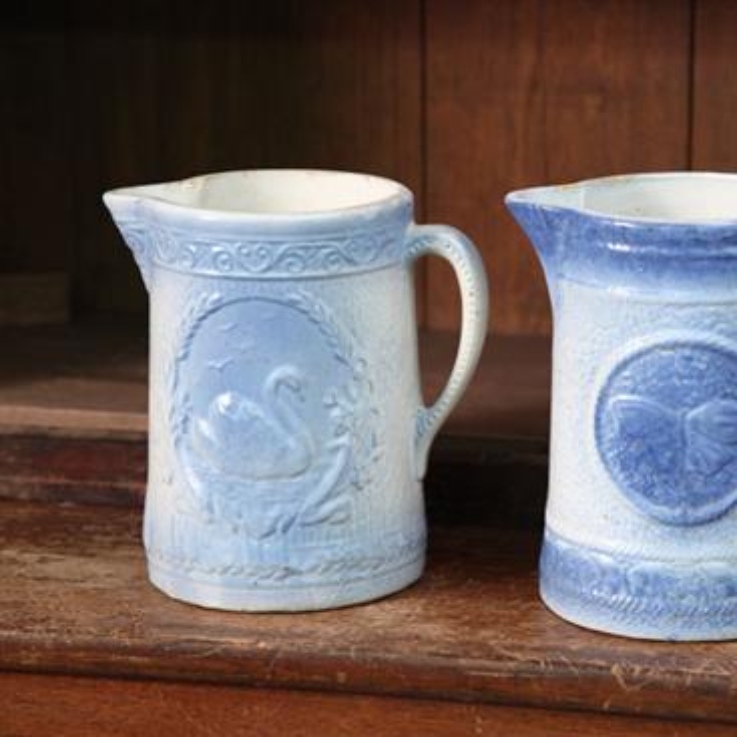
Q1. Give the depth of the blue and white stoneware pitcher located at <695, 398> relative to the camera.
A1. 1.64 m from the camera.

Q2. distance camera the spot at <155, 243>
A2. Close to 1.68 m.

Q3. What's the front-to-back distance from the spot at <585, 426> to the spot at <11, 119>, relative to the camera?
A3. Roughly 0.47 m farther from the camera.

